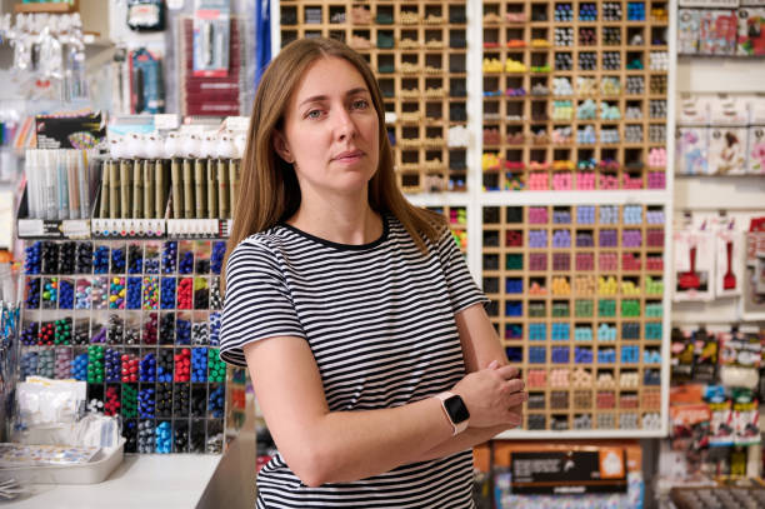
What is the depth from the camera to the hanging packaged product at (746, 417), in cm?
435.2
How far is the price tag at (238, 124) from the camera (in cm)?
255.9
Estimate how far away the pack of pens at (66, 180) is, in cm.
243.4
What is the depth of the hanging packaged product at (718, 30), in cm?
426.2
